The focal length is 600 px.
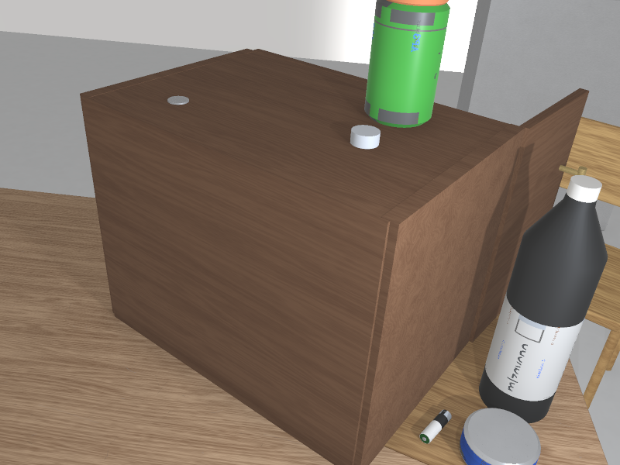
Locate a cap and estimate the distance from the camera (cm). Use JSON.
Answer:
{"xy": [365, 136], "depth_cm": 60.3}

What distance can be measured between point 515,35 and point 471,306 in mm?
2097

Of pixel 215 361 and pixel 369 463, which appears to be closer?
pixel 369 463

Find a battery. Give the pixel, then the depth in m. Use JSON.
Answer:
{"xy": [435, 426], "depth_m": 0.708}

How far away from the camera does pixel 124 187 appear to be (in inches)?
27.94

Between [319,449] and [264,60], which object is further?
[264,60]

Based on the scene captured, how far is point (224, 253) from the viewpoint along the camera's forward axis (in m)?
0.641

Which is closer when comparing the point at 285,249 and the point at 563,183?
the point at 285,249

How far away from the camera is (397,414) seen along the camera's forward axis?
0.695 m

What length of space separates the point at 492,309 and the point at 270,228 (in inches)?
17.15

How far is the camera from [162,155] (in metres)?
0.639

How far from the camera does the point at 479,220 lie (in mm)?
672

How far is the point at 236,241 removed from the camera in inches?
24.41

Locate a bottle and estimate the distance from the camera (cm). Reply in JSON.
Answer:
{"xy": [545, 304], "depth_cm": 64.4}

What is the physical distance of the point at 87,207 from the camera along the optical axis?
1.114 meters

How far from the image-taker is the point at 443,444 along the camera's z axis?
27.73 inches

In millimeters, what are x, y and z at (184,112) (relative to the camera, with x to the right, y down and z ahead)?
(-139, -133, 665)

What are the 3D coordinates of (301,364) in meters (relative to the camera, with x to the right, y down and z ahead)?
(-0.009, 0.140, 0.636)

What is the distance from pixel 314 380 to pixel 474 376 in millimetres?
275

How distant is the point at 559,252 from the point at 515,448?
0.224m

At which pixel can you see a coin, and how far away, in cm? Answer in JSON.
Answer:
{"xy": [177, 100], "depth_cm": 69.0}
